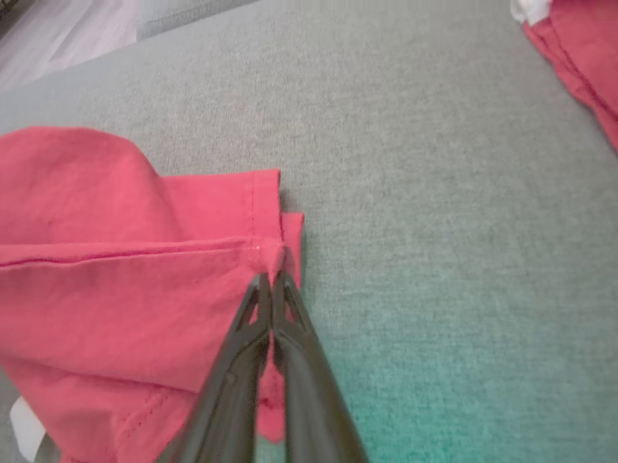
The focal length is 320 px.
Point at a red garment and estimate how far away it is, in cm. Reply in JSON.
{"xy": [70, 261], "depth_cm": 12.1}
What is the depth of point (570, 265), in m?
0.108
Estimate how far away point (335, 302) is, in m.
0.124
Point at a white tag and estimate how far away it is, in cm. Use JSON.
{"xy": [30, 431], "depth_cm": 13.8}
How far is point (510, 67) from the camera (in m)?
0.153
